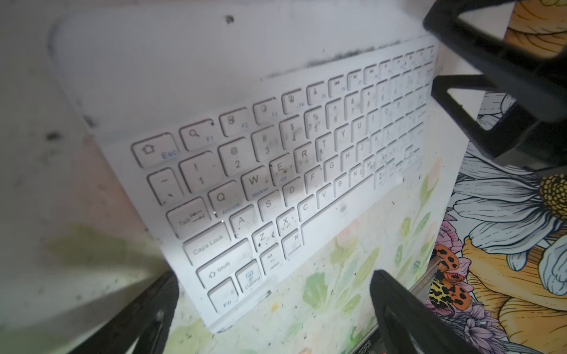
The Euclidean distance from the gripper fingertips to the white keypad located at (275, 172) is 54 mm.
